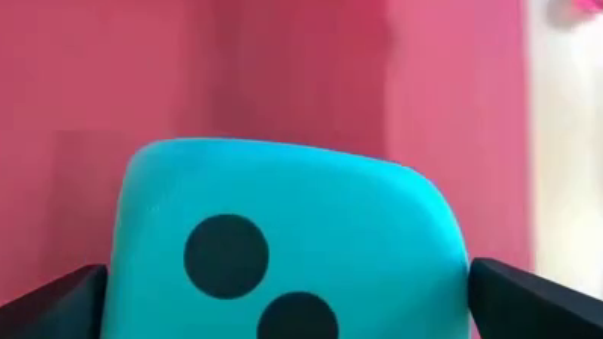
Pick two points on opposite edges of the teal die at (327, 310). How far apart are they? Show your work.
Real size ≈ 7.4 cm
Endpoints: (106, 310), (465, 310)
Size in pixels = 465 - 106 = 359 px
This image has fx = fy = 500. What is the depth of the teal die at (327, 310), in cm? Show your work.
Depth = focal length × real size / size in pixels = 500 × 7.4 / 359 = 10.3 cm
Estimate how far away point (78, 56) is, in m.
0.176
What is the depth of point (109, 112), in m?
0.177
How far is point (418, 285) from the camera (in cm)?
10.2
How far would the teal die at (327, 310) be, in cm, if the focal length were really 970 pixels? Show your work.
Depth = focal length × real size / size in pixels = 970 × 7.4 / 359 = 20.0 cm
